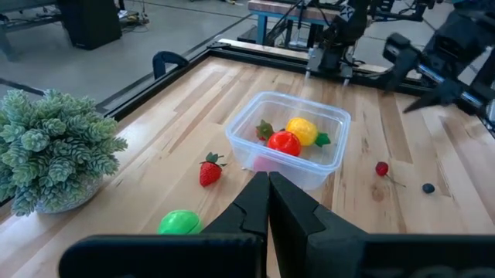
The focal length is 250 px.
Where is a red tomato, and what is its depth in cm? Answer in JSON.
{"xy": [284, 143], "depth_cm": 38.7}
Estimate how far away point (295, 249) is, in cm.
6.8
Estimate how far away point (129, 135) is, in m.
0.447
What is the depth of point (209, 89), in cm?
61.1
